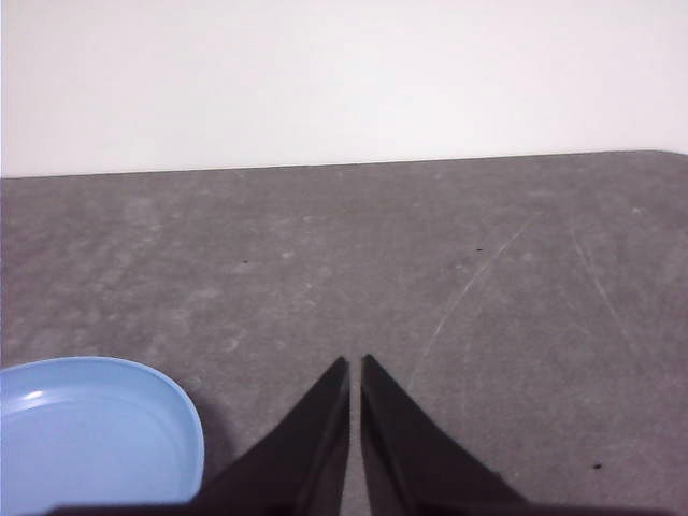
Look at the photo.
Question: What's the depth of the blue plate at 92,431 in this frame?
[a] 699 mm
[b] 287 mm
[c] 1092 mm
[d] 448 mm
Answer: [b] 287 mm

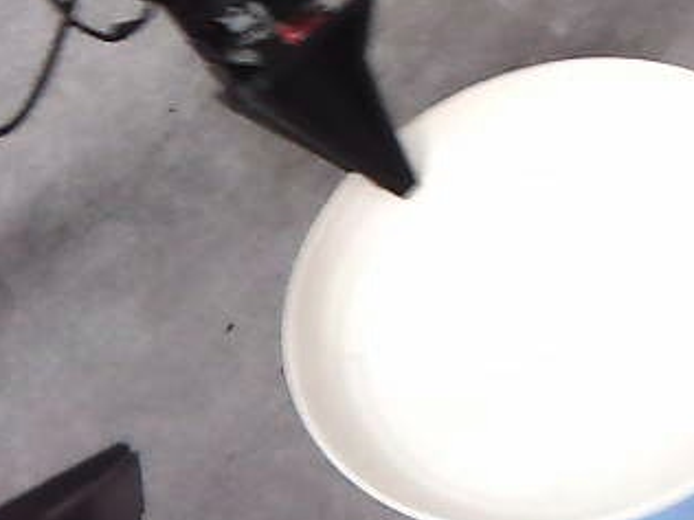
Question: What's the depth of the white plate at 563,288 in this frame?
[a] 355 mm
[b] 222 mm
Answer: [a] 355 mm

